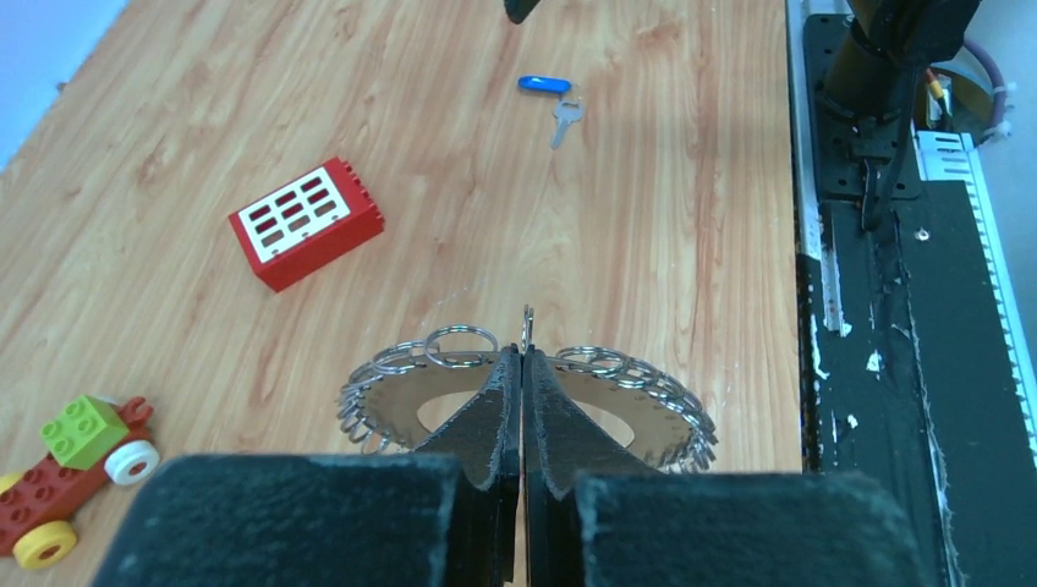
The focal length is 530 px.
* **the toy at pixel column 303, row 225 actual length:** 99 millimetres
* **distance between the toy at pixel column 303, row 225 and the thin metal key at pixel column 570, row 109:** 240 millimetres
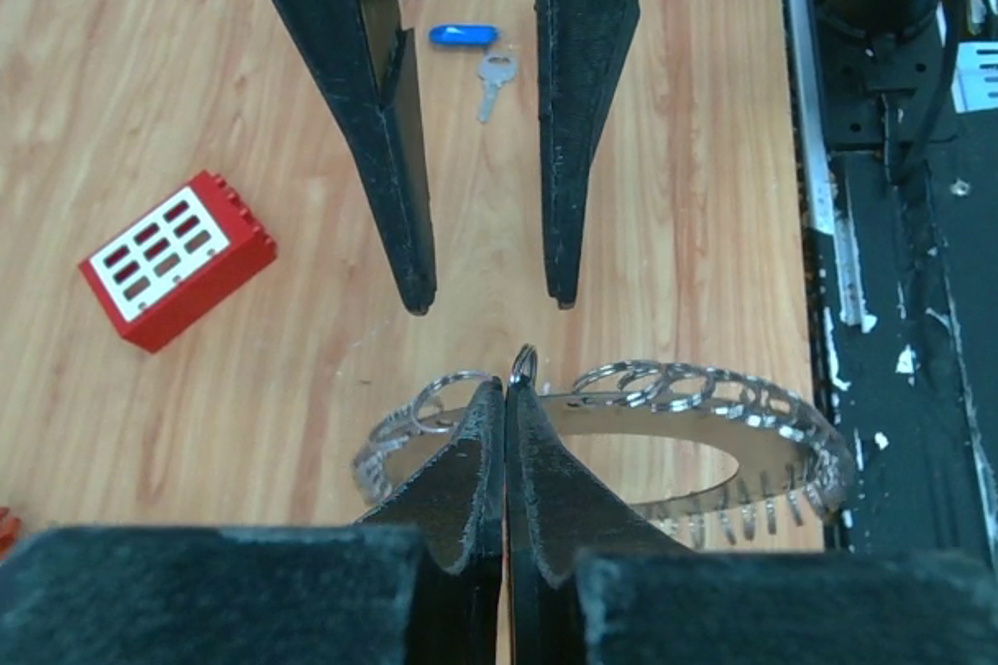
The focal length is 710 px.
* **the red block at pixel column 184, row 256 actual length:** 98 millimetres
